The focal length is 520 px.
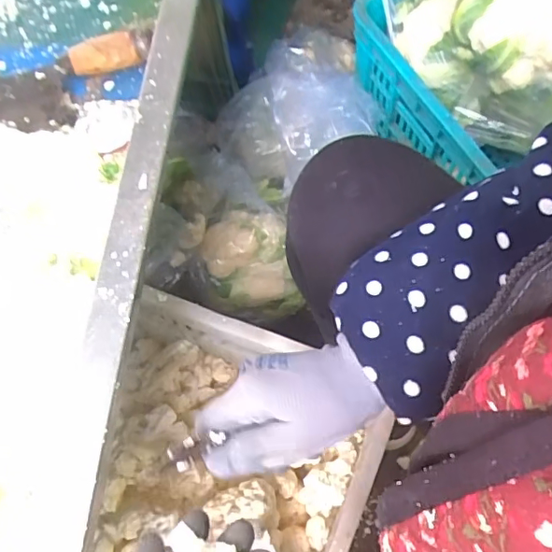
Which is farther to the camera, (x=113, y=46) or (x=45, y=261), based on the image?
(x=113, y=46)

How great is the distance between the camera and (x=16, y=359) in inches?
16.31

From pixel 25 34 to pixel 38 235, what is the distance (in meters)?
0.283

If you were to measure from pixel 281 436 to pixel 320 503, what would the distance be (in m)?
0.266

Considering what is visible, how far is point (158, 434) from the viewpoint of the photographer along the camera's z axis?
50.1 centimetres

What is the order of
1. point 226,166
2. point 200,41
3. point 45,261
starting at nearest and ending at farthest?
point 45,261, point 226,166, point 200,41

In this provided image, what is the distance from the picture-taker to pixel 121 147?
19.60 inches

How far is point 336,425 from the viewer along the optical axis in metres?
0.293

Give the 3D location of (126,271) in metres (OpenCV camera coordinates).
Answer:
(-0.109, -0.003, 0.384)

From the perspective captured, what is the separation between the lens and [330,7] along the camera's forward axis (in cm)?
122.2

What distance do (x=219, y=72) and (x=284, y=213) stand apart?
32.6 cm

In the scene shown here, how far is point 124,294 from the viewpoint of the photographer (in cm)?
37.6

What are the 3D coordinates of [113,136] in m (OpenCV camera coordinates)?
(-0.152, -0.130, 0.502)

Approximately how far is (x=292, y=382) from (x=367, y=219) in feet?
0.434

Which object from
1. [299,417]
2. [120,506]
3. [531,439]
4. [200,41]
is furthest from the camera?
[200,41]

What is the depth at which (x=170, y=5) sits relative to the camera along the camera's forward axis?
0.503 metres

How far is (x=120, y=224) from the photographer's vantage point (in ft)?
1.313

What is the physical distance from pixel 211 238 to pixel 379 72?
32.3cm

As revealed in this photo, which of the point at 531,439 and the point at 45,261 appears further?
the point at 45,261

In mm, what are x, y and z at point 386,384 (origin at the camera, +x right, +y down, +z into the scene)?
(61, 60, 284)

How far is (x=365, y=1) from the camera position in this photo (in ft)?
2.299

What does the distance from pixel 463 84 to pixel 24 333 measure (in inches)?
24.02

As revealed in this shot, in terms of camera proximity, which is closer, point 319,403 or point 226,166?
point 319,403
